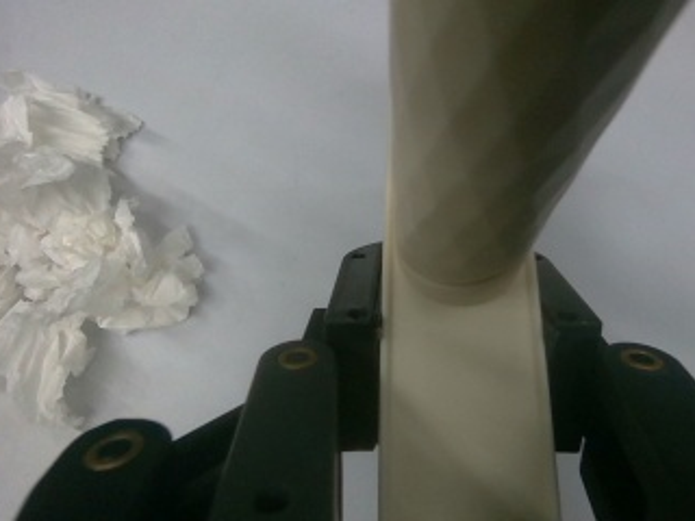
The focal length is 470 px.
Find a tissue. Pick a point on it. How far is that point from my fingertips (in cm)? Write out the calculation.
Where the fingertips would meet: at (432, 287), depth ≈ 11.2 cm
Tissue: at (48, 261), depth ≈ 15.5 cm
Ahead = object depth − fingertip depth = 15.5 − 11.2 = 4.3 cm
Right of the fingertips ≈ -12.4 cm
Down from the fingertips ≈ -0.6 cm
Straight-line distance = √(ahead² + right² + down²) = √(4.3² + (-12.4)² + (-0.6)²) = 13.1 cm
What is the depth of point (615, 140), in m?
0.199
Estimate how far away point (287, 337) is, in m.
0.168
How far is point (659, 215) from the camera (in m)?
0.184
